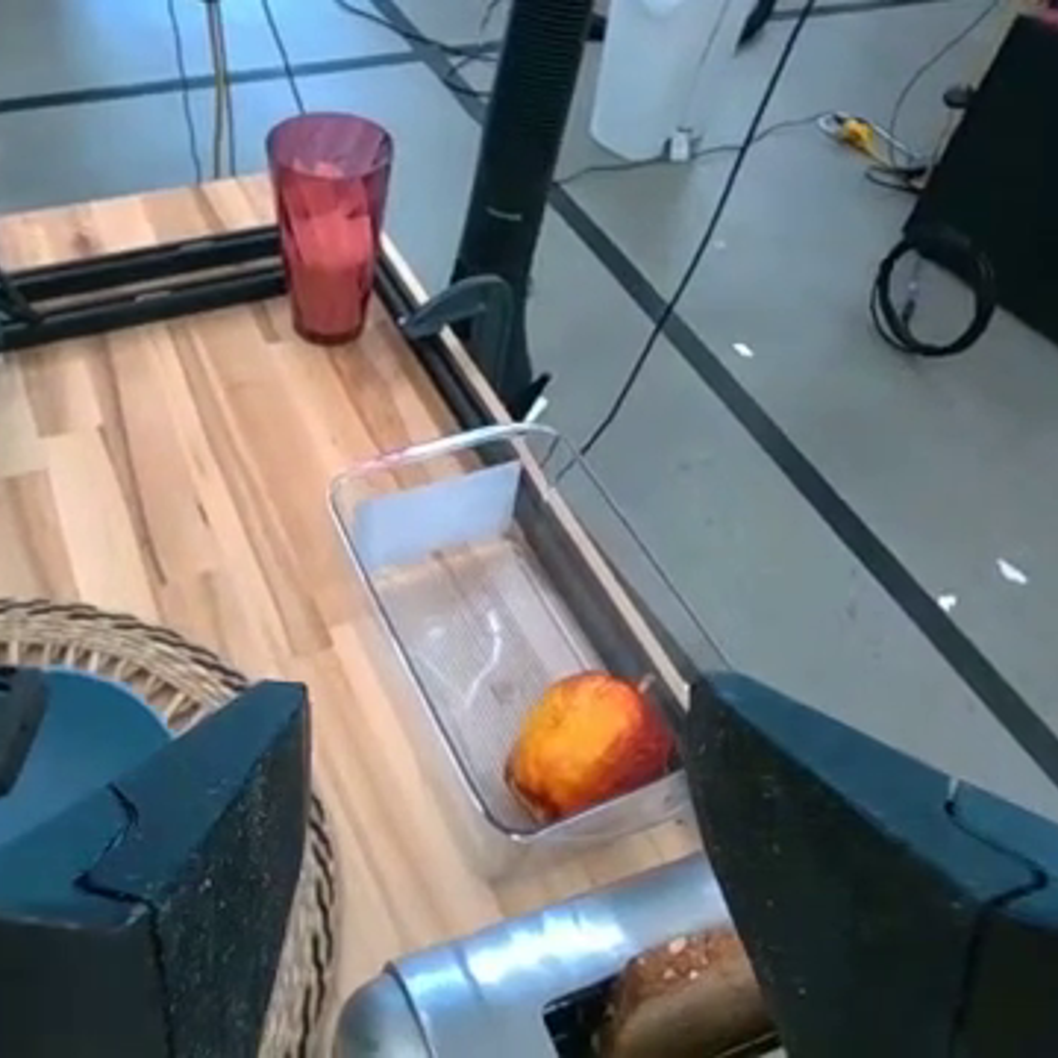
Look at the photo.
is the dark red cup thinner than 1 inch across
(Y/N)
Answer:
N
How far away from the viewer does the dark red cup sit?
Answer:
It's about 27.4 inches away.
Report the longest visible dimension of the dark red cup.
Answer:
Somewhere around 6.6 inches.
Estimate the real-world distance between the orange-red fruit located at 592,745 and the dark red cup located at 330,148.
Answer:
18.4 inches
